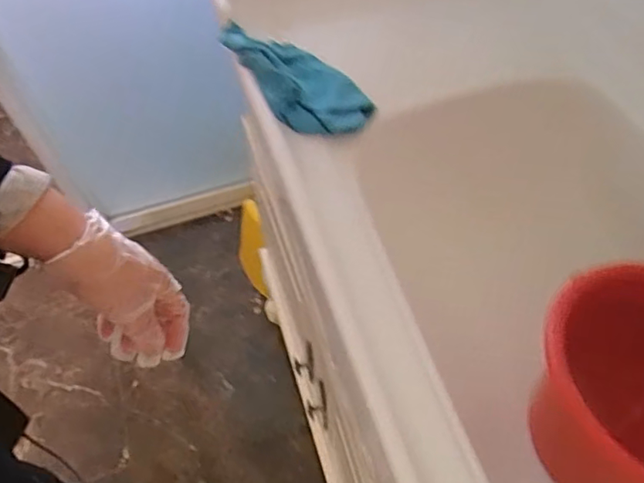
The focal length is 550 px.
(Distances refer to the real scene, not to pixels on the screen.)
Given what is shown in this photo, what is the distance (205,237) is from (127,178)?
23.4cm

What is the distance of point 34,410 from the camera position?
117.9cm

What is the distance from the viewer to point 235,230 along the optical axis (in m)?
1.41

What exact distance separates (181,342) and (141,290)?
0.09 metres

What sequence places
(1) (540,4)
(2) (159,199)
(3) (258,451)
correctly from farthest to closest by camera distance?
(2) (159,199), (3) (258,451), (1) (540,4)

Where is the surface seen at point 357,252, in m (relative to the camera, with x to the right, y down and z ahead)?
(0.027, 0.009, 0.433)

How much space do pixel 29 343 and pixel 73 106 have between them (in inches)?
21.37

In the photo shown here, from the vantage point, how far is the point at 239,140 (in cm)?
121.1

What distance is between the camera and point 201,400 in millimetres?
1180

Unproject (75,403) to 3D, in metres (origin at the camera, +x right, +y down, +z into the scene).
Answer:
(-0.534, 0.350, 1.198)

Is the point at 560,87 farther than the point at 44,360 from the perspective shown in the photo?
No

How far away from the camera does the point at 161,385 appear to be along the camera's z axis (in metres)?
1.20

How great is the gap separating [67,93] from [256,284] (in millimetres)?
601

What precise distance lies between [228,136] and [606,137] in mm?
855

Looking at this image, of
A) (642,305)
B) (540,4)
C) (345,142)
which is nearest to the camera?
(642,305)

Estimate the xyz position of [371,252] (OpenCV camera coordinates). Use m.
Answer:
(0.039, 0.009, 0.442)

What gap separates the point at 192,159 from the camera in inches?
49.58

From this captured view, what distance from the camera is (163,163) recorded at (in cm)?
128.2

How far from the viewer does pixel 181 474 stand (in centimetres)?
111.0

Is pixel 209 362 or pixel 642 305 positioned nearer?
pixel 642 305

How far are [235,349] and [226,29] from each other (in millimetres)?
823

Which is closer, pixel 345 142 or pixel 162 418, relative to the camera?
pixel 345 142

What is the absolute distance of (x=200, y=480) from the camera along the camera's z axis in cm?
110.4
